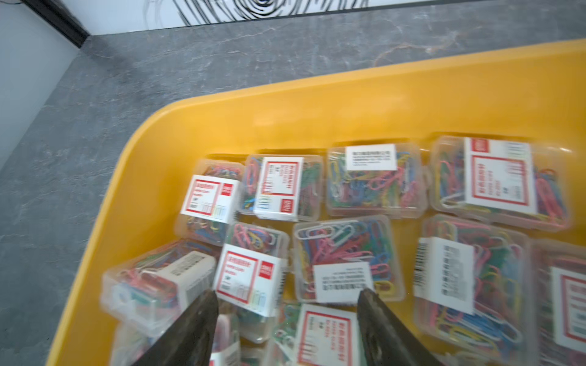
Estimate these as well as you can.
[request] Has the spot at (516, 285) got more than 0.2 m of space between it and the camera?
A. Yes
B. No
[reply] B. No
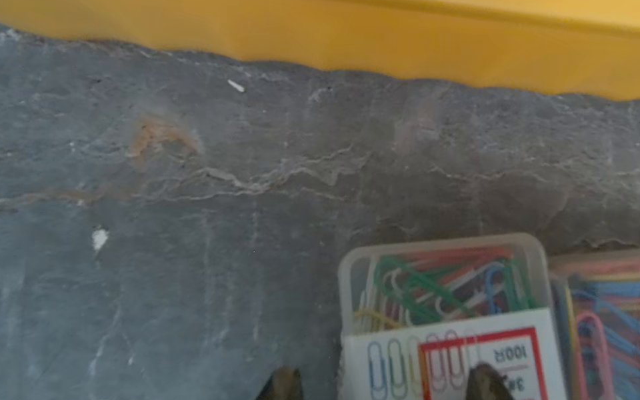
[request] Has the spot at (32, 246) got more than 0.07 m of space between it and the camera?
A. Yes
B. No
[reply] A. Yes
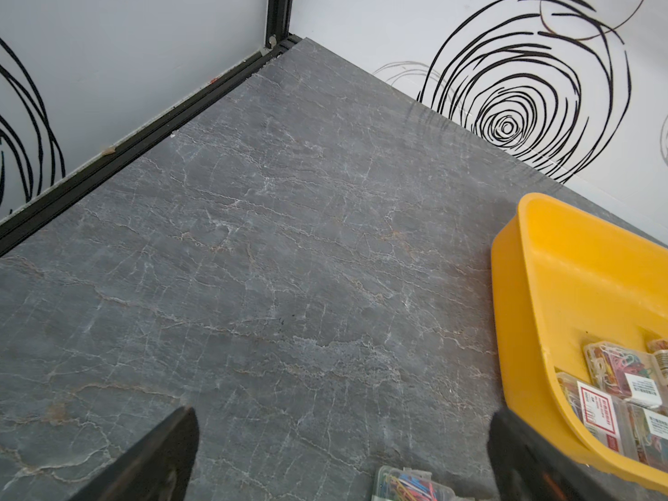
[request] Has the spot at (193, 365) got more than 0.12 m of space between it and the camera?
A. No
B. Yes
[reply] B. Yes
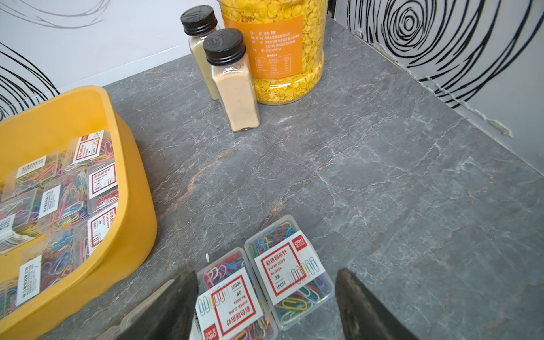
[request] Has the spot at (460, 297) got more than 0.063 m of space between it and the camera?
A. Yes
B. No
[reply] A. Yes
